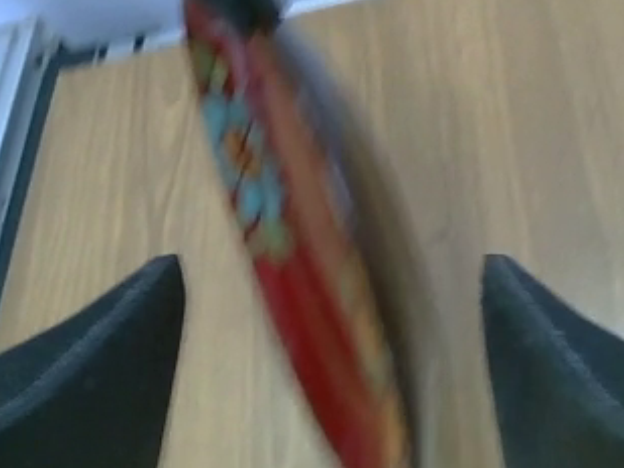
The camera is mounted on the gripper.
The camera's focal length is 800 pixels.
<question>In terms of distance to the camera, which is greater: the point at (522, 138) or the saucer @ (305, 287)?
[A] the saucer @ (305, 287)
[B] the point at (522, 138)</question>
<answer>B</answer>
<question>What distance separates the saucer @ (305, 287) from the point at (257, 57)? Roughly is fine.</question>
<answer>0.05 metres</answer>
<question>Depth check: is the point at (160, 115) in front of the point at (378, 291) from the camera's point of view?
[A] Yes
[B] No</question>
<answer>B</answer>
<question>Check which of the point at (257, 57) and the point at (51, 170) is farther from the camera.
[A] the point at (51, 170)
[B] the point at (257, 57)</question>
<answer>A</answer>
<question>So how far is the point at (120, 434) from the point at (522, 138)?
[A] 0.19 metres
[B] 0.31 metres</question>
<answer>B</answer>
